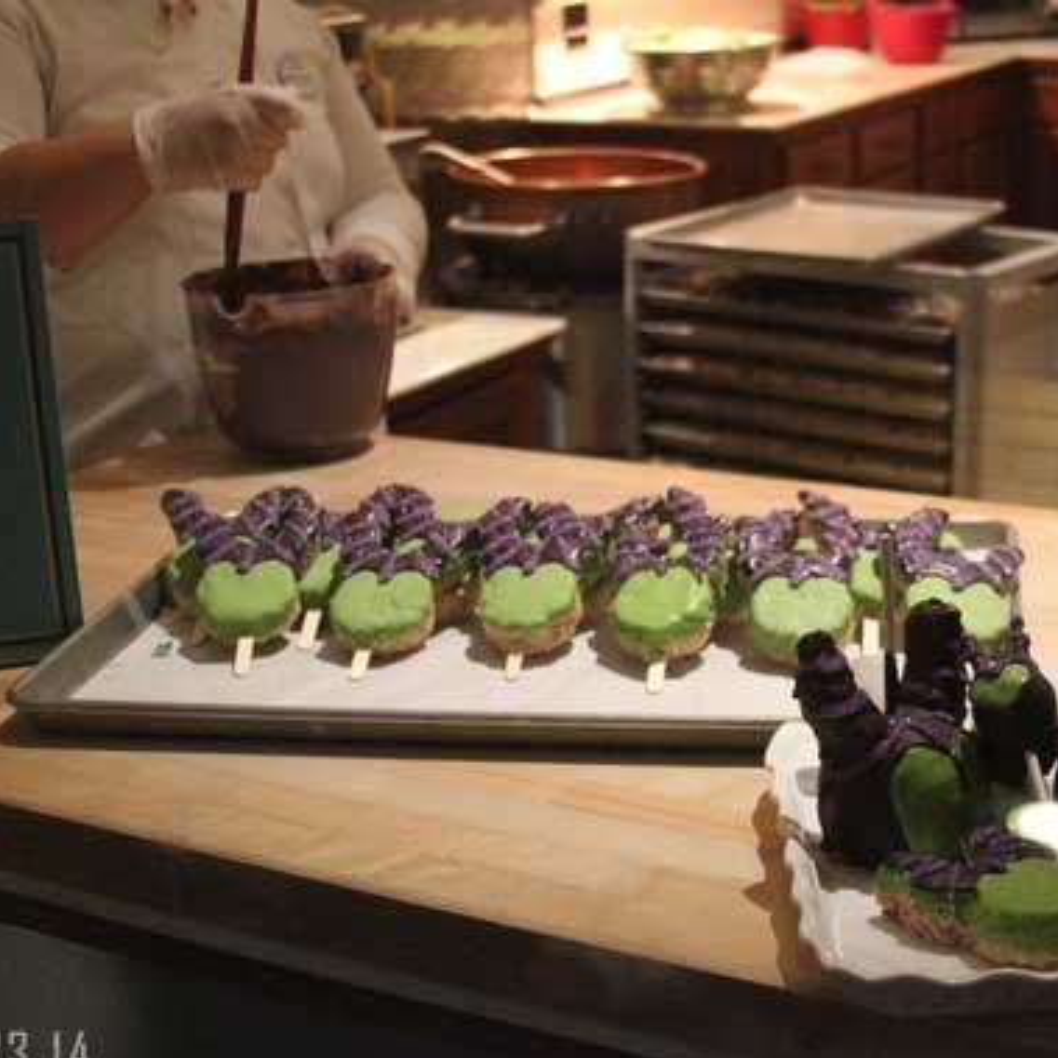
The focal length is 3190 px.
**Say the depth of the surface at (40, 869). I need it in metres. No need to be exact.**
2.2 m.

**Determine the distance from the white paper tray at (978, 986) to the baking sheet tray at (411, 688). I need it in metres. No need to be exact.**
0.6 m.

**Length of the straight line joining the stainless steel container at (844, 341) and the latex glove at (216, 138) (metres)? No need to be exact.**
1.4 m.

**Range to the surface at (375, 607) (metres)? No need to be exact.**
2.3 m.

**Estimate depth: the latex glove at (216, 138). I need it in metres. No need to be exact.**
2.7 m.

